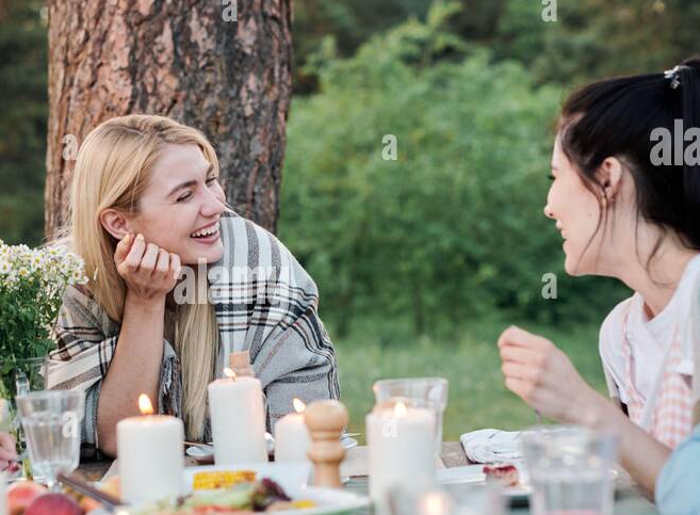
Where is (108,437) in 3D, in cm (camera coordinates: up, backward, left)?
(-50, -374, 68)

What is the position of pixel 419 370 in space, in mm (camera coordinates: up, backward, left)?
(-990, -11920, -603)

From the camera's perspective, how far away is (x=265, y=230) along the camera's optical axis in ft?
15.6

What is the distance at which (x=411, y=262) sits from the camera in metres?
13.8

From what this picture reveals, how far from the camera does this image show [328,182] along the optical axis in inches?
545

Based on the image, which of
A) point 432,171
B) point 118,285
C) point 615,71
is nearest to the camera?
point 118,285

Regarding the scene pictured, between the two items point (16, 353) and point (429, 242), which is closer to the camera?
point (16, 353)

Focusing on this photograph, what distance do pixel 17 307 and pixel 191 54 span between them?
1.95 m

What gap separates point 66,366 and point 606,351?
1497 millimetres

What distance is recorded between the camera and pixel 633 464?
2656 mm

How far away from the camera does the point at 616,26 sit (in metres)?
17.9

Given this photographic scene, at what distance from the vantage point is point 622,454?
268 cm

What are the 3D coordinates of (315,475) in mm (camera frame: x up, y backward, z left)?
(-411, -2547, 64)

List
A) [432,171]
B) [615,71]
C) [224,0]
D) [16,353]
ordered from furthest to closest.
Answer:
[615,71], [432,171], [224,0], [16,353]

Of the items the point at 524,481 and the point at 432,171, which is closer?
the point at 524,481

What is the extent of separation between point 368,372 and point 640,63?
753 cm

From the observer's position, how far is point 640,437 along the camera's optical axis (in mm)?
2672

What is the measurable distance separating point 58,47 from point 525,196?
9310 mm

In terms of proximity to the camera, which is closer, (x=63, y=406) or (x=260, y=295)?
(x=63, y=406)

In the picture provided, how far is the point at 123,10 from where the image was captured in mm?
4879

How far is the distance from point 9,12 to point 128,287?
18.6 meters

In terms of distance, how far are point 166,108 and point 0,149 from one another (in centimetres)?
1749

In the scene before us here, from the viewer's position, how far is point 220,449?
2874 millimetres
